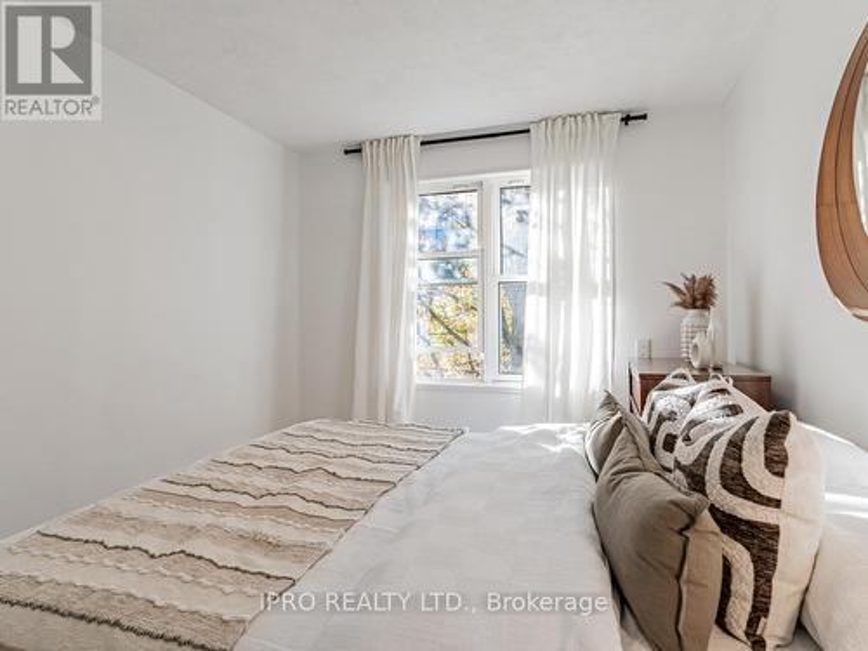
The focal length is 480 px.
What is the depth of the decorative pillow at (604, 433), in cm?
145.3
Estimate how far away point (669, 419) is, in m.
1.366
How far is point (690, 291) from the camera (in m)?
2.701
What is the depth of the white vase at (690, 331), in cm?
268.4
